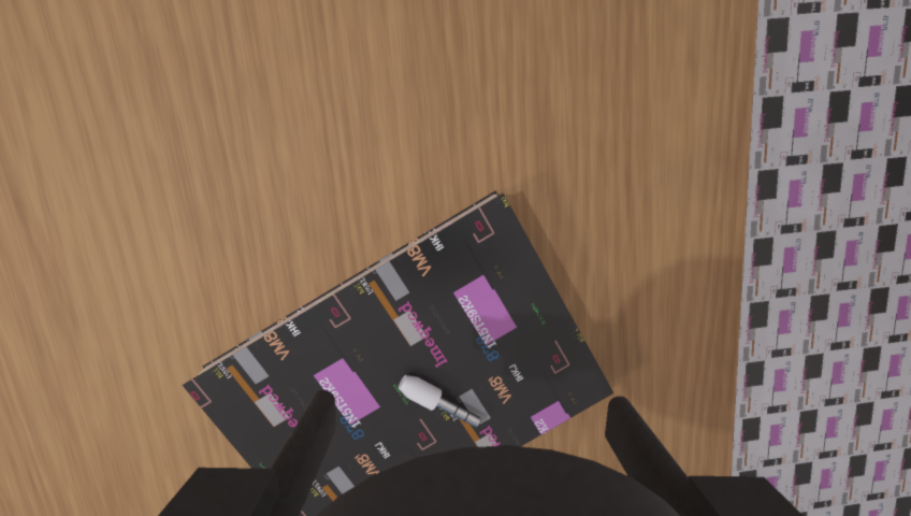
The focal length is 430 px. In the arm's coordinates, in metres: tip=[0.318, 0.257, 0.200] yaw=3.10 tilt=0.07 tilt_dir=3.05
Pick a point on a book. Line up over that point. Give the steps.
Book: at (422, 326)
Going straight down, the gripper lands at: (449, 312)
Error right in the image ≈ -0.016 m
Error up in the image ≈ -0.009 m
Image right, in the arm's axes = (cos(yaw), sin(yaw)) = (cos(3.10), sin(3.10)) = (-0.999, 0.042)
Image up, in the arm's axes = (-sin(yaw), cos(yaw)) = (-0.042, -0.999)
Move = error right × image right + error up × image up = -0.016 × (-0.999, 0.042) + (-0.009) × (-0.042, -0.999) = (0.016, 0.008) m
Target = tip + move = (0.318, 0.257) + (0.016, 0.008) = (0.334, 0.265) m
Length of the move = √(0.016² + 0.008²) = 0.018 m
Lined up to begin with (within 0.02 m)? 0.018 < 0.02, so yes
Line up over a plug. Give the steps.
Plug: at (434, 398)
Going straight down, the gripper lands at: (449, 312)
Error right in the image ≈ -0.008 m
Error up in the image ≈ -0.046 m
Image right, in the arm's axes = (cos(yaw), sin(yaw)) = (cos(3.10), sin(3.10)) = (-0.999, 0.042)
Image up, in the arm's axes = (-sin(yaw), cos(yaw)) = (-0.042, -0.999)
Move = error right × image right + error up × image up = -0.008 × (-0.999, 0.042) + (-0.046) × (-0.042, -0.999) = (0.010, 0.046) m
Target = tip + move = (0.318, 0.257) + (0.010, 0.046) = (0.328, 0.303) m
Length of the move = √(0.010² + 0.046²) = 0.047 m
Lined up to begin with (within 0.02 m)? 0.047 ≥ 0.02, so no
